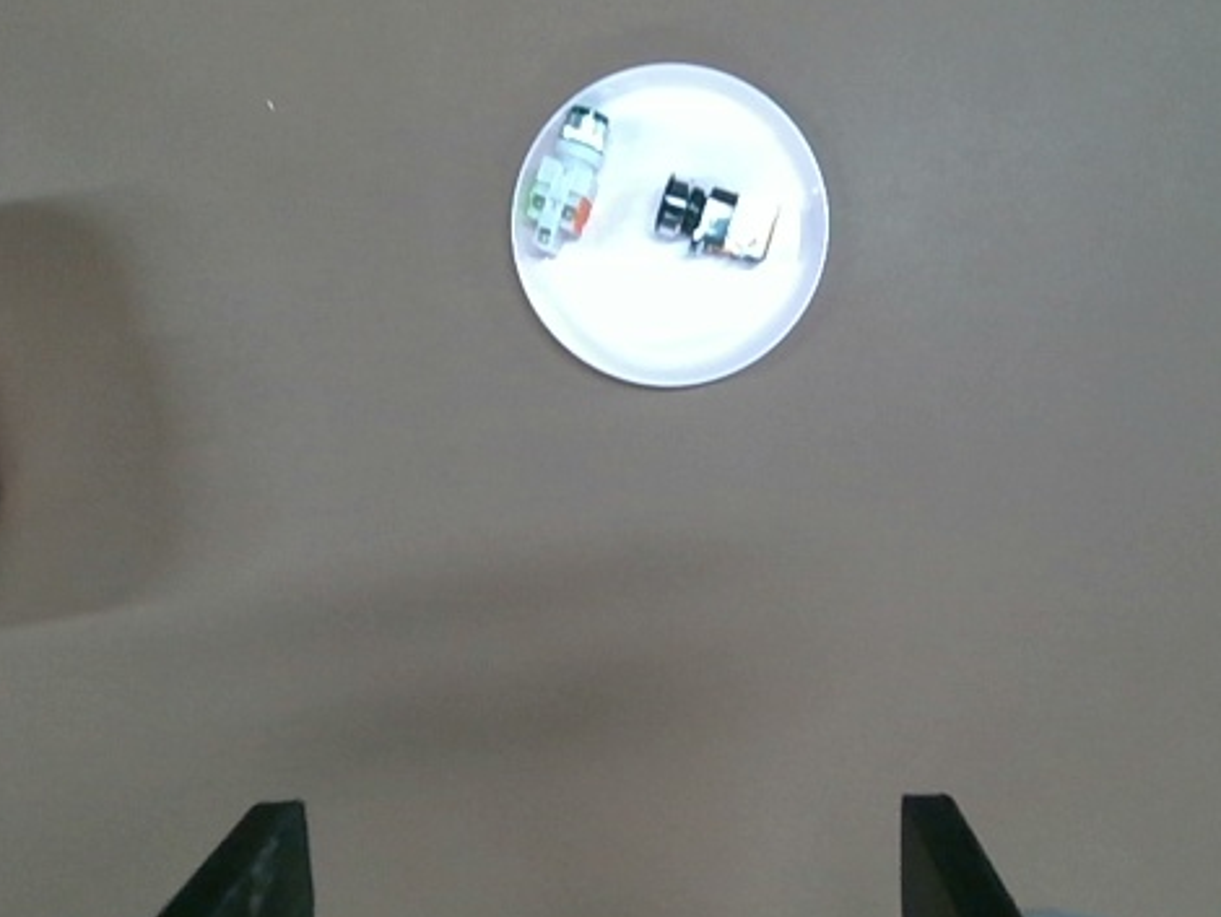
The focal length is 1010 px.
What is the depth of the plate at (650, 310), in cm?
58.3
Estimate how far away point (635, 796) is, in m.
0.633
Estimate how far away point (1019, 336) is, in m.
0.599
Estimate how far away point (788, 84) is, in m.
0.590
